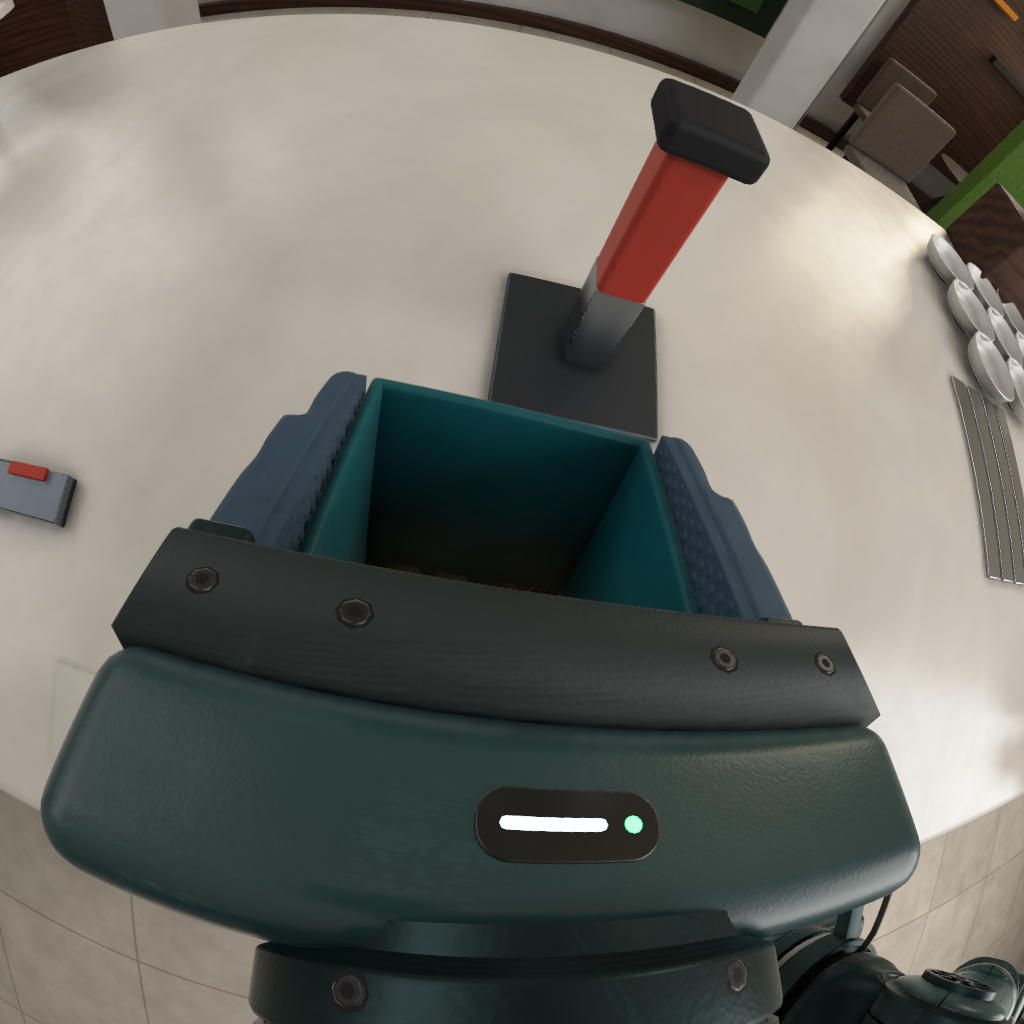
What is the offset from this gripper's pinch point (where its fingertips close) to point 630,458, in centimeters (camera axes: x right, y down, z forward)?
(3.7, 0.7, 0.7)

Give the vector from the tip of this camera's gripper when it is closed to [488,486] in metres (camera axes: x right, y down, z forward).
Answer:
(-0.008, 0.016, 0.016)

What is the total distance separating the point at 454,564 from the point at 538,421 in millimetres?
72

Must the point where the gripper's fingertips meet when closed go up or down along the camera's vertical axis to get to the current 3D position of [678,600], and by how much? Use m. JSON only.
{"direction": "down", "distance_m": 0.045}

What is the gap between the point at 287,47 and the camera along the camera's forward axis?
0.50m

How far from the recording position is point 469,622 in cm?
6.2

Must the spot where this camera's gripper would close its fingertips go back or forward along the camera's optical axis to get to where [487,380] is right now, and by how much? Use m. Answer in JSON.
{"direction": "forward", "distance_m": 0.239}

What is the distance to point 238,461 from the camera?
33.5cm

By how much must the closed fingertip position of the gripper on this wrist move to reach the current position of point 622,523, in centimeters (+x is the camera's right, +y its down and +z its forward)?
(3.4, 2.8, 0.7)

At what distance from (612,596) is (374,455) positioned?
8.7cm

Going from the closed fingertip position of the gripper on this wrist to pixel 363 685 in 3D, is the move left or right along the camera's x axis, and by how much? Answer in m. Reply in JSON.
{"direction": "left", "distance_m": 0.016}

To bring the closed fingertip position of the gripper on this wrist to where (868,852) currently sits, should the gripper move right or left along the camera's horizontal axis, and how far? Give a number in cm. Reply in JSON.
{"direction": "right", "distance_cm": 4.4}

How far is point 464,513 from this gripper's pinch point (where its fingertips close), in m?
0.04

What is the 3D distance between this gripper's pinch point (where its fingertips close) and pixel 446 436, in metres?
0.02

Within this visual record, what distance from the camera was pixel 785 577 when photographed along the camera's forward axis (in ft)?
1.30

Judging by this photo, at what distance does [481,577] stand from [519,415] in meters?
0.08

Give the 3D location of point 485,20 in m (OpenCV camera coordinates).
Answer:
(-0.171, -3.163, 2.196)

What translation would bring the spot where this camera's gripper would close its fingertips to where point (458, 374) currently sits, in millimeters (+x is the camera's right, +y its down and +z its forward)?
(-42, -83, 235)

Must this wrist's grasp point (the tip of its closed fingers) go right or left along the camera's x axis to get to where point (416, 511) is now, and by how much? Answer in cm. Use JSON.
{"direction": "left", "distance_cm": 3.3}

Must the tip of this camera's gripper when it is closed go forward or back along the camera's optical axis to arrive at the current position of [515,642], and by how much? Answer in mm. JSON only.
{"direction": "back", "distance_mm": 89}
